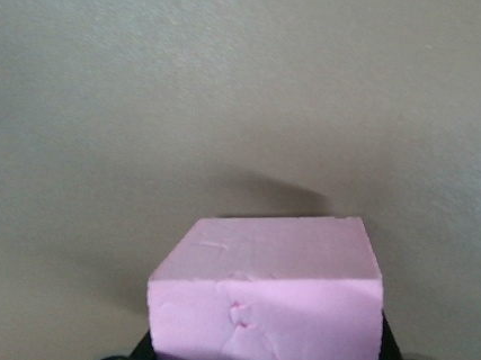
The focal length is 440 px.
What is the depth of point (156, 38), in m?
0.18
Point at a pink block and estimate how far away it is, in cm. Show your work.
Location: (265, 305)
Edge pixels: (151, 328), (381, 328)
Apparent span = 381 - 151 = 230 px
Real span ≈ 6.2 cm
Depth = focal length * real span / apparent span = 440 * 6.2 / 230 = 11.9 cm
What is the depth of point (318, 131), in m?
0.18
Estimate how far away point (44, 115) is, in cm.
18.3
